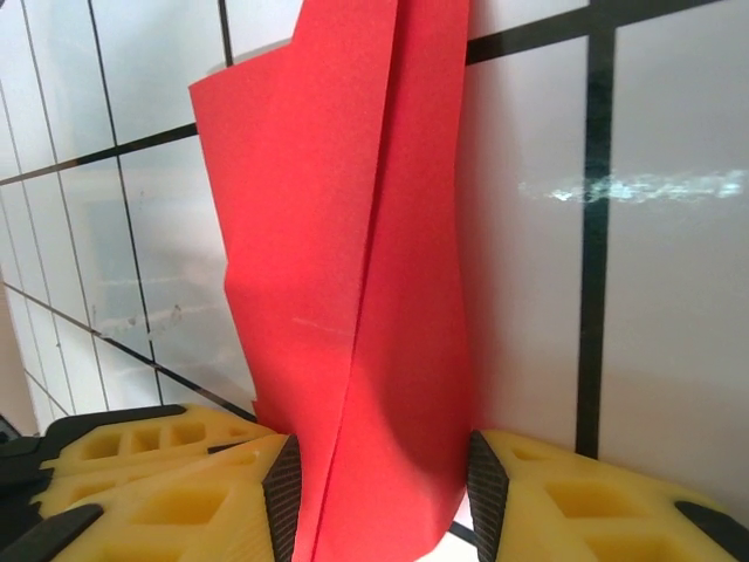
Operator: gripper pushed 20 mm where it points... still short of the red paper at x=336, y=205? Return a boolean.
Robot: True
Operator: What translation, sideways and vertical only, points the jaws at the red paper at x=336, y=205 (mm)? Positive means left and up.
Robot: [10, 43]
